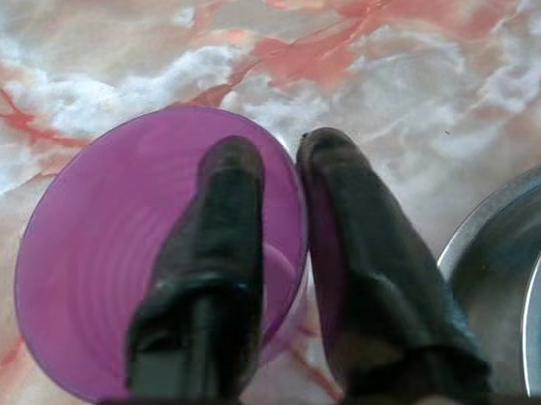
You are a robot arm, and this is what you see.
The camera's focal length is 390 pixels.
(1) am i right that the spot at pixel x=146, y=82 is further from camera than the spot at pixel x=208, y=168
a: Yes b: No
Solution: a
(2) am i right that the spot at pixel x=485, y=264 is further from camera than the spot at pixel x=65, y=339
a: No b: Yes
Solution: b
(3) am i right that the spot at pixel x=322, y=381 is further from camera than the spot at pixel x=468, y=387
a: Yes b: No
Solution: a
(4) What's the camera depth reading for the spot at pixel x=486, y=318?
a: 22cm b: 13cm
Solution: b
(5) Give the 3D distance separating the spot at pixel x=208, y=168 and the spot at pixel x=146, y=82.
a: 12cm b: 18cm
Solution: b
